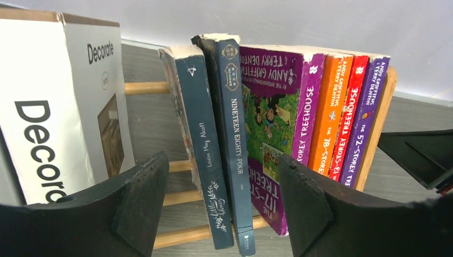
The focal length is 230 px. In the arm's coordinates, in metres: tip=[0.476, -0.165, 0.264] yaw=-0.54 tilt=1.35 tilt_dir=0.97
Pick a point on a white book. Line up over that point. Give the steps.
White book: pixel (65, 127)
Spot straight below the gripper: (207, 181)
Gap right in the picture ≈ -0.092 m
Gap up in the picture ≈ 0.008 m
Picture right, in the arm's axes = (cos(yaw), sin(yaw)) = (cos(-0.54), sin(-0.54)) = (0.858, -0.514)
Picture up, in the arm's axes = (-sin(yaw), cos(yaw)) = (0.514, 0.858)
Move = gap right × picture right + gap up × picture up = -0.092 × (0.858, -0.514) + 0.008 × (0.514, 0.858) = (-0.075, 0.054) m
New position = tip + move = (0.476, -0.165) + (-0.075, 0.054) = (0.401, -0.111) m
Distance to move = √((-0.075)² + 0.054²) = 0.092 m
Already lined up (within 0.02 m)? 0.092 ≥ 0.02, so no
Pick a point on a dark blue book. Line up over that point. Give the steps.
Dark blue book: pixel (181, 58)
Spot straight below the gripper: (207, 181)
Gap right in the picture ≈ -0.032 m
Gap up in the picture ≈ 0.066 m
Picture right, in the arm's axes = (cos(yaw), sin(yaw)) = (cos(-0.54), sin(-0.54)) = (0.858, -0.514)
Picture up, in the arm's axes = (-sin(yaw), cos(yaw)) = (0.514, 0.858)
Move = gap right × picture right + gap up × picture up = -0.032 × (0.858, -0.514) + 0.066 × (0.514, 0.858) = (0.006, 0.073) m
New position = tip + move = (0.476, -0.165) + (0.006, 0.073) = (0.482, -0.092) m
Distance to move = √(0.006² + 0.073²) = 0.073 m
Already lined up (within 0.02 m)? 0.073 ≥ 0.02, so no
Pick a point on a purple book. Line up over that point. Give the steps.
Purple book: pixel (378, 62)
Spot straight below the gripper: (207, 181)
Gap right in the picture ≈ 0.137 m
Gap up in the picture ≈ 0.092 m
Picture right, in the arm's axes = (cos(yaw), sin(yaw)) = (cos(-0.54), sin(-0.54)) = (0.858, -0.514)
Picture up, in the arm's axes = (-sin(yaw), cos(yaw)) = (0.514, 0.858)
Move = gap right × picture right + gap up × picture up = 0.137 × (0.858, -0.514) + 0.092 × (0.514, 0.858) = (0.165, 0.009) m
New position = tip + move = (0.476, -0.165) + (0.165, 0.009) = (0.641, -0.156) m
Distance to move = √(0.165² + 0.009²) = 0.165 m
Already lined up (within 0.02 m)? 0.165 ≥ 0.02, so no
